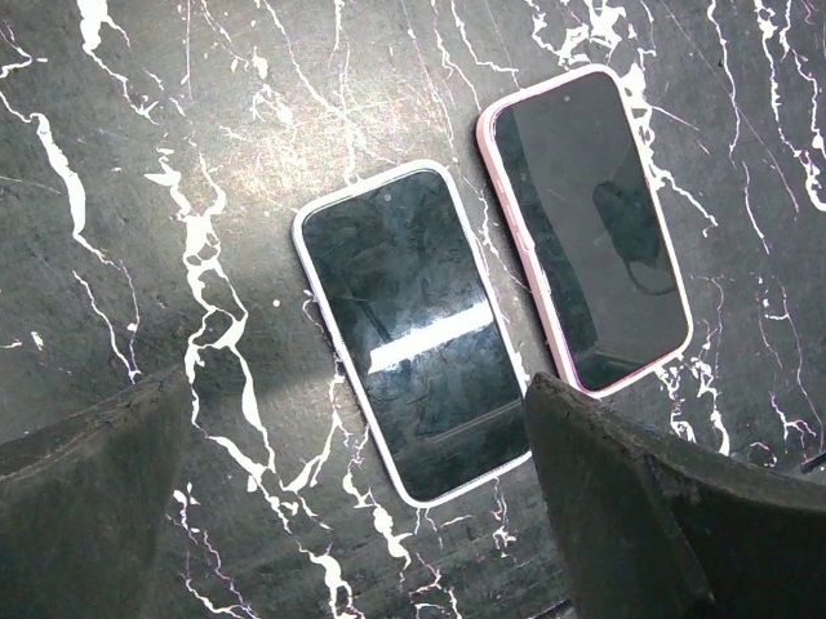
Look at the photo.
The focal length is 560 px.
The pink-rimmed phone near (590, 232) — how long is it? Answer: about 6 in
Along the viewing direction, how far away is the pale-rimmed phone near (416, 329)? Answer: about 10 in
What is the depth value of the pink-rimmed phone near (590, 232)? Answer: about 10 in
